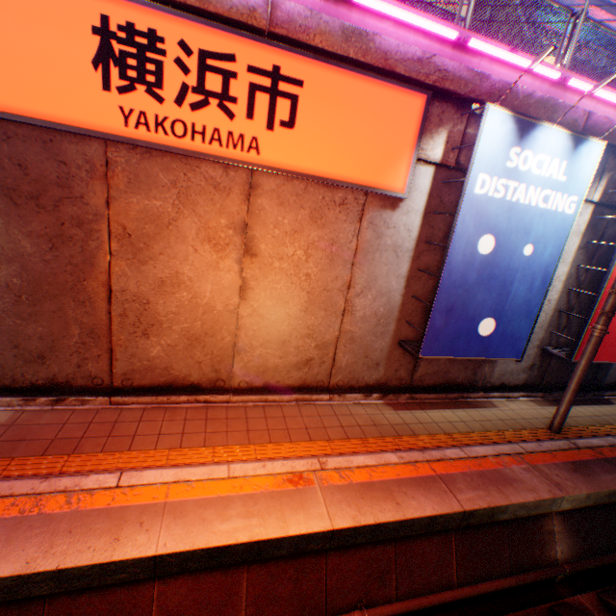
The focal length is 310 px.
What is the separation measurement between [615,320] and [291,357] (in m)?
7.59

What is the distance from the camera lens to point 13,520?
11.0ft

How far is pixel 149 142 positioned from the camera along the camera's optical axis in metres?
4.29

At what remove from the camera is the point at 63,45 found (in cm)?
376

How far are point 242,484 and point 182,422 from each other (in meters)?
1.63

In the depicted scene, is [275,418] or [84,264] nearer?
[84,264]

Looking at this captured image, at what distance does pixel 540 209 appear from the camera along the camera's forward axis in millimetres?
5652

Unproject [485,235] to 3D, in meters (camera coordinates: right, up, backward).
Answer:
(3.19, 1.31, -5.53)

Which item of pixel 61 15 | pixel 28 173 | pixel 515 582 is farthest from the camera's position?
pixel 515 582

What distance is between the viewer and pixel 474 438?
597 cm

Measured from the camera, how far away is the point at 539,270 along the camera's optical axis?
20.0 ft

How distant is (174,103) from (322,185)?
2.41 m

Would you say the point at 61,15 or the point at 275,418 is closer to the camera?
the point at 61,15

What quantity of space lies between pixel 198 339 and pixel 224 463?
83.1 inches

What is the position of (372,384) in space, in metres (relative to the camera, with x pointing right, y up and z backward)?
(1.41, -1.69, -6.79)

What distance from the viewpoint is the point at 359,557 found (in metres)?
4.09

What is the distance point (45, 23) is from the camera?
144 inches

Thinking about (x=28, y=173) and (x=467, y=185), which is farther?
(x=467, y=185)

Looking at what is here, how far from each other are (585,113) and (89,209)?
8.81 meters

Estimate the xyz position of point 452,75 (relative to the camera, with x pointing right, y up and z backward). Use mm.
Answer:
(2341, 3756, -4977)

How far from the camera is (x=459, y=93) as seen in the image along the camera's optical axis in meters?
5.10

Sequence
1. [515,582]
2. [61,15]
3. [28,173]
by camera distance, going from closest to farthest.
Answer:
[61,15] → [28,173] → [515,582]

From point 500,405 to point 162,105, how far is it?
8.97 meters
